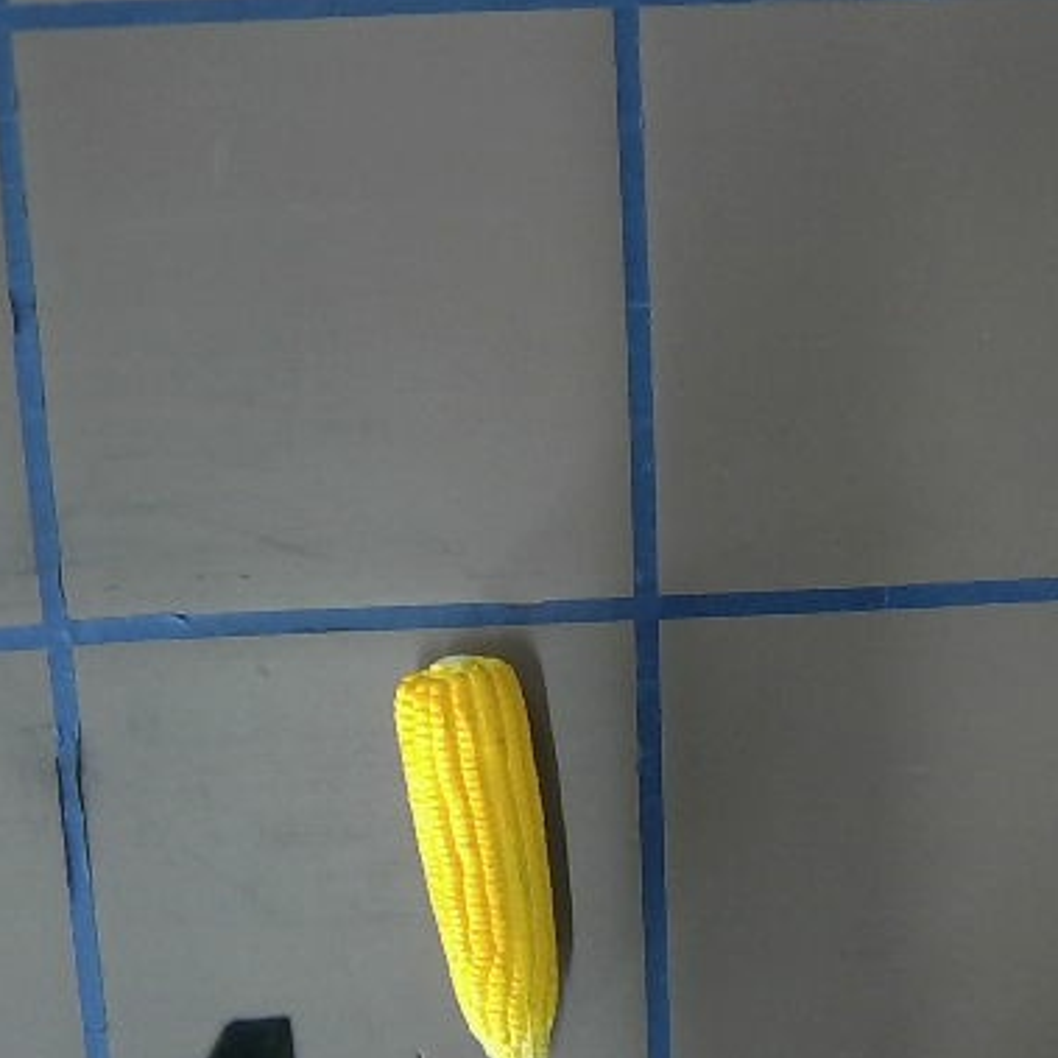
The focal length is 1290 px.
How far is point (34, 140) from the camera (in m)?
0.50
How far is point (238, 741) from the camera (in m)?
0.53
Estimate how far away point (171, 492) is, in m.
0.52
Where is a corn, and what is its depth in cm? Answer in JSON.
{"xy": [464, 721], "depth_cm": 48.6}
